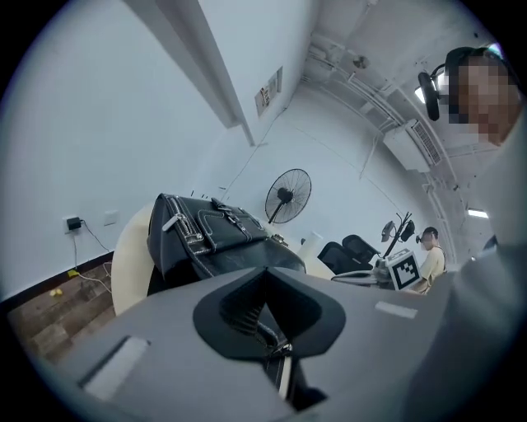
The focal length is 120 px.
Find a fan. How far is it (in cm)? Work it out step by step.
Location: (288, 195)
Edge pixels: (275, 222), (301, 170)
Span in pixels = √((301 - 275)² + (222 - 170)²) = 58 px
Actual span ≈ 75.4 cm
Distance = focal length × actual span / span in pixels = 120 × 75.4 / 58 = 156.0 cm
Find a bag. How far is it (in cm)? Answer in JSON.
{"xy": [198, 239], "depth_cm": 15.4}
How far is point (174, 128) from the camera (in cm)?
59.2
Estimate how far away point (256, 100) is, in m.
1.000
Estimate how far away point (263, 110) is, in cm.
126.7
